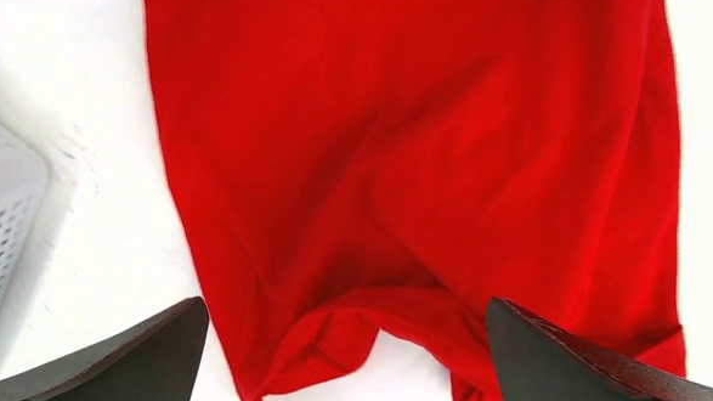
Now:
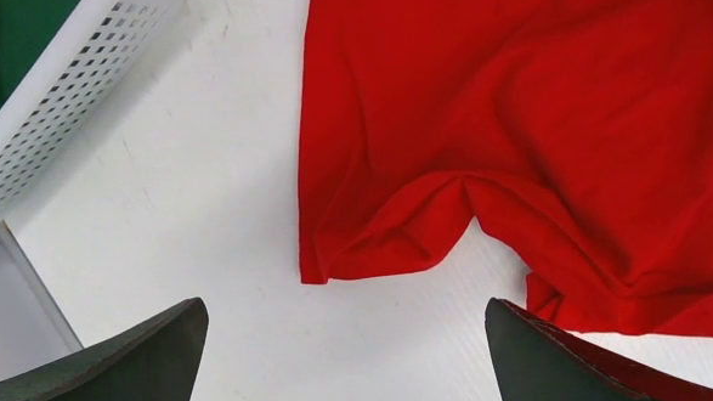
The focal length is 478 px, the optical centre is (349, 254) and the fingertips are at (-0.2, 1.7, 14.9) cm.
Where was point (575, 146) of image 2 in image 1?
[451, 244]
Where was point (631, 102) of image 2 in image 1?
[493, 189]
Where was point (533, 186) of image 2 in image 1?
[426, 288]
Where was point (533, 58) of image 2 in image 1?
[386, 164]
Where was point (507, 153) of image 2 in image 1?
[392, 258]
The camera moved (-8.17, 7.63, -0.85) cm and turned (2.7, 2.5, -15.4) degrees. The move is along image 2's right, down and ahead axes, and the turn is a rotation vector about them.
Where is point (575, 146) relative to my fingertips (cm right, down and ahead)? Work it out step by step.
In image 1: (451, 244)
Lens distortion: small
Corrected for the turn = (451, 244) rotated by (-2.7, -2.5, 15.4) degrees = (426, 291)
Disparity in x = 426 − 575 = -149 px
Pixels from centre = 426 − 349 = 77 px
Depth = (focal length × move right − pixels from centre × move ahead) ÷ disparity = (478 × (-8.17) − 77 × (-0.85)) ÷ (-149) = (-3905.26 − (-65.45)) ÷ (-149) = -3839.81 ÷ (-149) = 25.8 cm
Right of the camera = (x − centre x) × depth ÷ focal length = (575 − 349) × 25.8 ÷ 478 = 12.2 cm
Down from the camera = (y − centre y) × depth ÷ focal length = (146 − 254) × 25.8 ÷ 478 = -5.8 cm
Offset = (right, down, depth) − fingertips = (12.2, -5.8, 25.8) − (-0.2, 1.7, 14.9) = (12.4, -7.5, 10.9) cm
Between the fingers? no
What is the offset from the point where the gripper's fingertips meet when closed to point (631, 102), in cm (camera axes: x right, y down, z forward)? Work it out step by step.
In image 1: (493, 189)
Lens distortion: small
Corrected for the turn = (493, 189) rotated by (-2.7, -2.5, 15.4) degrees = (479, 249)
Disparity in x = 479 − 631 = -152 px
Pixels from centre = 479 − 349 = 130 px
Depth = (focal length × move right − pixels from centre × move ahead) ÷ disparity = (478 × (-8.17) − 130 × (-0.85)) ÷ (-152) = (-3905.26 − (-110.5)) ÷ (-152) = -3794.76 ÷ (-152) = 25.0 cm
Right of the camera ≈ 14.9 cm
Down from the camera ≈ -8.0 cm
Offset = (right, down, depth) − fingertips = (14.9, -8.0, 25.0) − (-0.2, 1.7, 14.9) = (15.1, -9.7, 10.1) cm
Between the fingers? no
